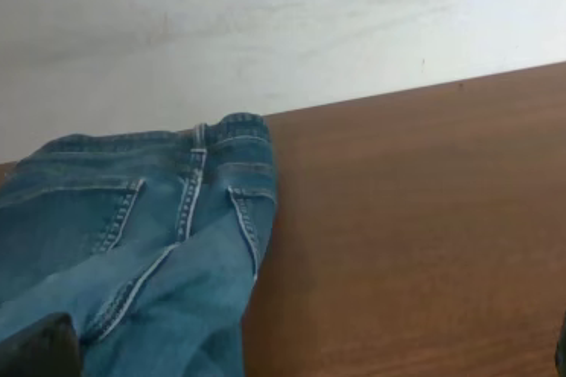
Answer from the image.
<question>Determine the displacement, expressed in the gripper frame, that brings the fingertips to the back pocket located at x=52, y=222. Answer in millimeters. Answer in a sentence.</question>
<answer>It's 201 millimetres to the left, 129 millimetres down and 237 millimetres forward in the gripper's frame.</answer>
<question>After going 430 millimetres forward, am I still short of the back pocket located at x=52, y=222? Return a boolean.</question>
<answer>False</answer>
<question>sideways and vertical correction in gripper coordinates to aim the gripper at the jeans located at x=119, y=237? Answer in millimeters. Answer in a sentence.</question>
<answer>To line the gripper up with the jeans located at x=119, y=237 in its own frame, it should move 145 millimetres to the left and 131 millimetres down.</answer>
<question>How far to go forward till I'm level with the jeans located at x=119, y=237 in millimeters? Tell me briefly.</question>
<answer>221 millimetres forward.</answer>
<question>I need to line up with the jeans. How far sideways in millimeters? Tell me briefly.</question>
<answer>Just about 145 millimetres to the left.</answer>
